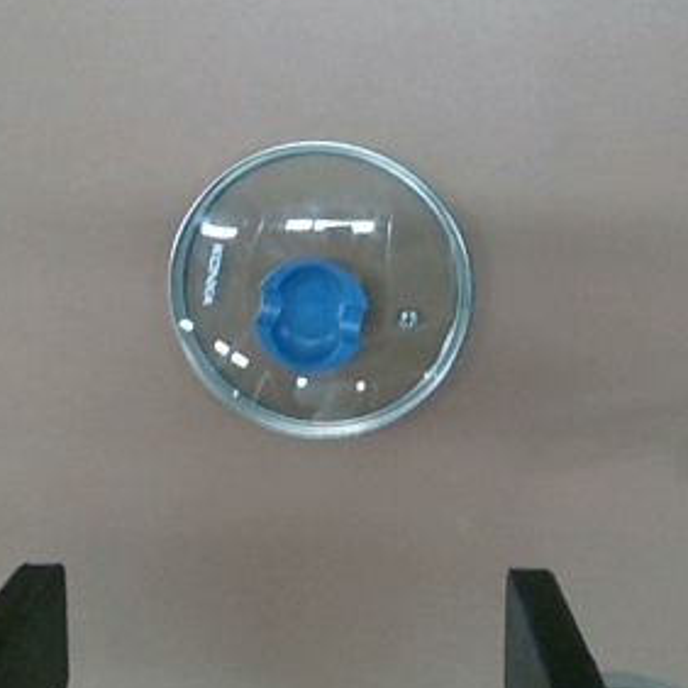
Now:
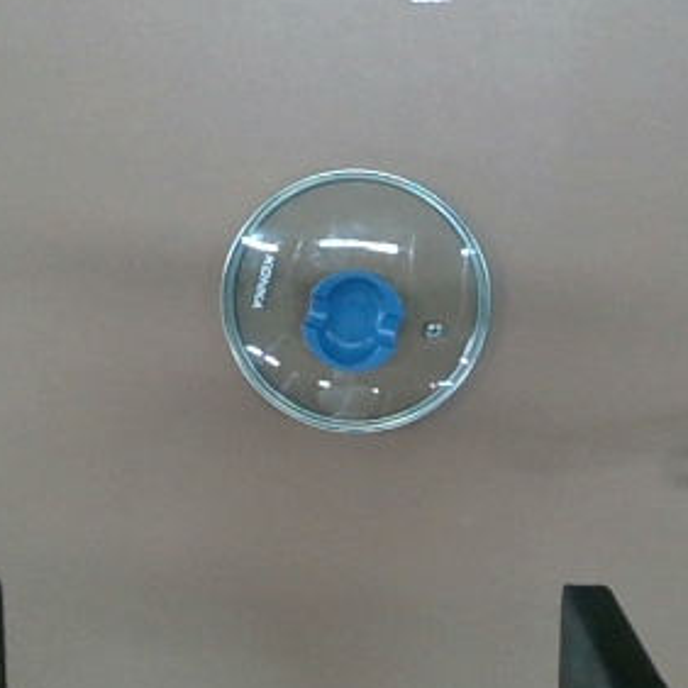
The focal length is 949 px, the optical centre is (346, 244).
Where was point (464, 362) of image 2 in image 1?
[447, 350]
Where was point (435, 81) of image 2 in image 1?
[392, 35]
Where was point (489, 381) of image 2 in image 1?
[479, 368]
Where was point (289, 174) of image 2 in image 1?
[234, 151]
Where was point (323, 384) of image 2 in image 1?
[299, 382]
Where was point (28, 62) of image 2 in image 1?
out of view
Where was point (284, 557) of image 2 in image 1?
[261, 574]
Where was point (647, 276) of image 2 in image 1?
[650, 245]
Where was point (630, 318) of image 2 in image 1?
[633, 293]
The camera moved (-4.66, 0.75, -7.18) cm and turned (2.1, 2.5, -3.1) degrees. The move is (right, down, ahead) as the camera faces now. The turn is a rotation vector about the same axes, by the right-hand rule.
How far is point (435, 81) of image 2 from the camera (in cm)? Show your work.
In image 1: (392, 35)
Lens distortion: small
With the camera's turn undone = (392, 35) rotated by (-2.1, -2.5, 3.1) degrees = (361, 73)
Disparity in x = 361 - 435 = -74 px
Pixels from centre = 361 - 346 = 15 px
Depth = (focal length * move right - pixels from centre * move ahead) / disparity = (949 * (-4.66) - 15 * (-7.18)) / (-74) = (-4422.34 - (-107.7)) / (-74) = -4314.64 / (-74) = 58.3 cm
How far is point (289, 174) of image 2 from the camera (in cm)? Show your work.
In image 1: (234, 151)
Lens distortion: small
With the camera's turn undone = (234, 151) rotated by (-2.1, -2.5, 3.1) degrees = (196, 178)
Disparity in x = 196 - 289 = -93 px
Pixels from centre = 196 - 346 = -150 px
Depth = (focal length * move right - pixels from centre * move ahead) / disparity = (949 * (-4.66) - (-150) * (-7.18)) / (-93) = (-4422.34 - 1077) / (-93) = -5499.34 / (-93) = 59.1 cm
